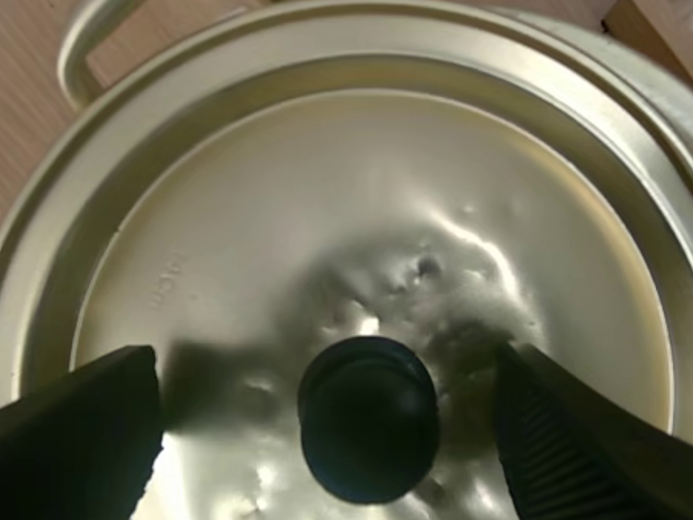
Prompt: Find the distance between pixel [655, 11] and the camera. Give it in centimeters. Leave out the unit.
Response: 16.4

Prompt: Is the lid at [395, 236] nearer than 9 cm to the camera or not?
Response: nope

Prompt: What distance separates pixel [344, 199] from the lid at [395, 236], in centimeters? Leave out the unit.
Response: 1.4

